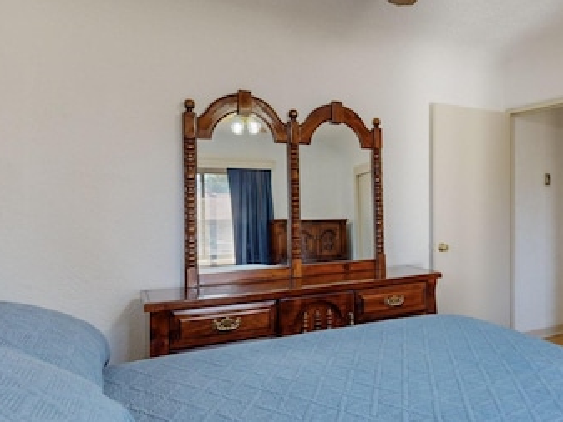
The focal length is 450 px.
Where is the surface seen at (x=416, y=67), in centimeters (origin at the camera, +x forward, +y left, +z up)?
(318, -101, 107)

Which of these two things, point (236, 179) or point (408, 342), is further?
point (236, 179)

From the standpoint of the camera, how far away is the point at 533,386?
113 cm

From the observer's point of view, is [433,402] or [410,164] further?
[410,164]

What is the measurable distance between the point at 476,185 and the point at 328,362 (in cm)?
249

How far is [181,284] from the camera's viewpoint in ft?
8.85

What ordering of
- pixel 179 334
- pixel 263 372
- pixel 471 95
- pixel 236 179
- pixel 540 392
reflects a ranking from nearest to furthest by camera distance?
pixel 540 392
pixel 263 372
pixel 179 334
pixel 236 179
pixel 471 95

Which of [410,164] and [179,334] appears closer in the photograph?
[179,334]

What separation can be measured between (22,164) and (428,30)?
252 centimetres

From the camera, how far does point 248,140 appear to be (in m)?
2.80

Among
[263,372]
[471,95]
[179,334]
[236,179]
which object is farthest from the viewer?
[471,95]

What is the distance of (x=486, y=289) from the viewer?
3.40m

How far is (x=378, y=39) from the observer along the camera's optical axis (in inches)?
119

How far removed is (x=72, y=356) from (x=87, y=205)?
1.41 metres

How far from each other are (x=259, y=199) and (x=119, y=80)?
0.99m

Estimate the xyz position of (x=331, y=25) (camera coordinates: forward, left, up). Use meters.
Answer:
(2.86, -0.34, 1.20)

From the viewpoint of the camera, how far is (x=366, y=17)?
9.00ft

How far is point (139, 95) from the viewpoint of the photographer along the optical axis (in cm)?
260

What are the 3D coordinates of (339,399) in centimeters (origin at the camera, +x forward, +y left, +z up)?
(115, -16, -48)

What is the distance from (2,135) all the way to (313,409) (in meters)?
2.05

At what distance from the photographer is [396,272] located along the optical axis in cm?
293

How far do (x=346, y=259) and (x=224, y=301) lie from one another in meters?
0.93

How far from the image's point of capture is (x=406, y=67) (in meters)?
3.15
